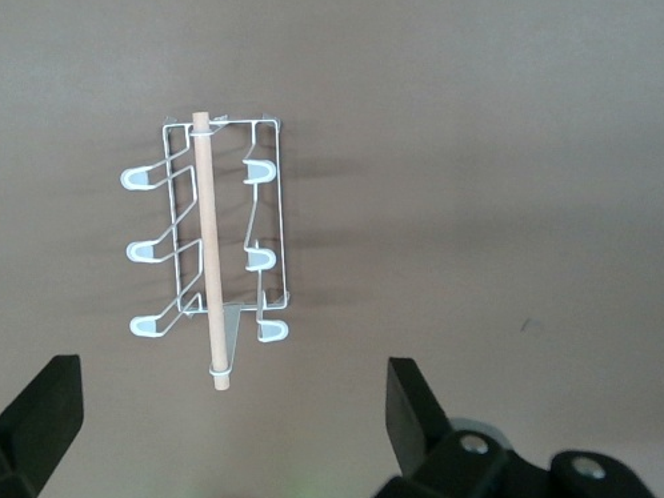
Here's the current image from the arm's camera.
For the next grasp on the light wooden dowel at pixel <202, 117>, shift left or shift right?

Left

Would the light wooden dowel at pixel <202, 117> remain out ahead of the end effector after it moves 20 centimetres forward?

Yes

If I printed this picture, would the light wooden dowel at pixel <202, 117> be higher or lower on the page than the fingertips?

Higher

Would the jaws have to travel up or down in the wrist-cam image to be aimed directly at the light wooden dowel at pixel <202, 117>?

Up

